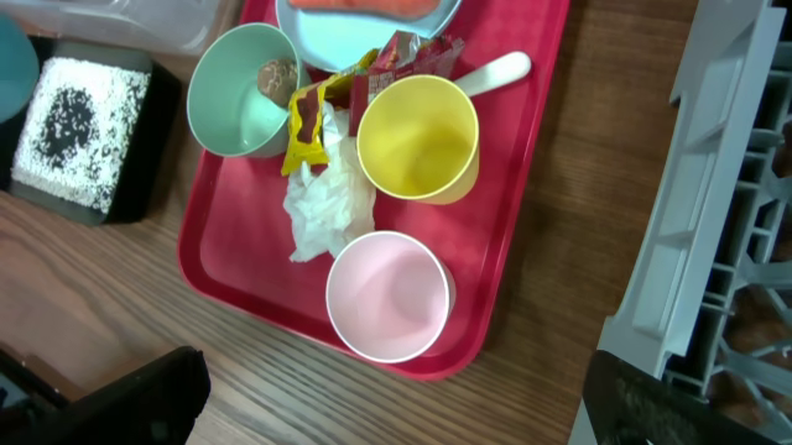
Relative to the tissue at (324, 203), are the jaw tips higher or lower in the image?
Lower

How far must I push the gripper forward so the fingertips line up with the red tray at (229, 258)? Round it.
26 cm

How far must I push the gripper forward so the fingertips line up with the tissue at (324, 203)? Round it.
20 cm

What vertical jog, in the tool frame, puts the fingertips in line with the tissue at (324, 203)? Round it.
Down by 4 cm

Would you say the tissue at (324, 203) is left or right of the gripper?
Left

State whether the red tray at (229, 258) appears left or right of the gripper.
Left

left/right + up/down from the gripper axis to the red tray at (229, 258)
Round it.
Left by 16 cm, then down by 12 cm

